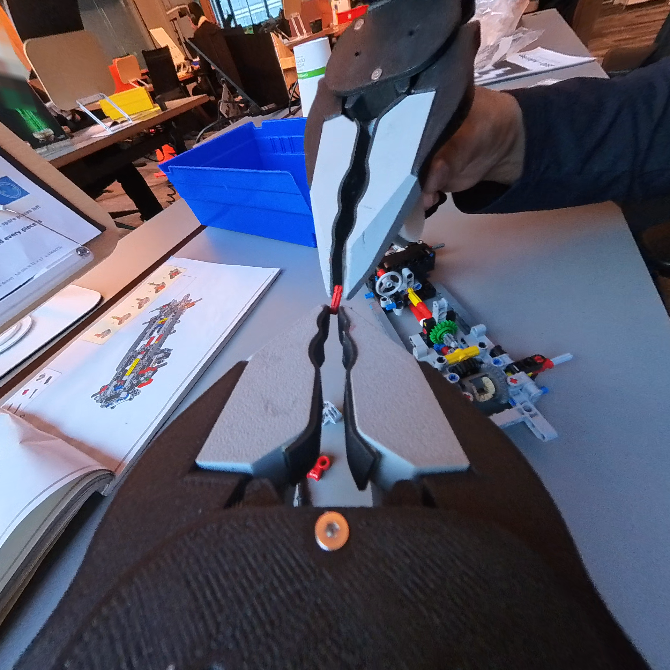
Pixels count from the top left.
The z-distance from the camera to point 657,106 is 212 millimetres.
Of point 565,465 and point 114,42, the lower depth value goes to point 565,465.
The image puts point 193,350 at a depth of 288 millimetres.
Taking depth into account, point 657,106 and point 565,465 are 276 millimetres apart.
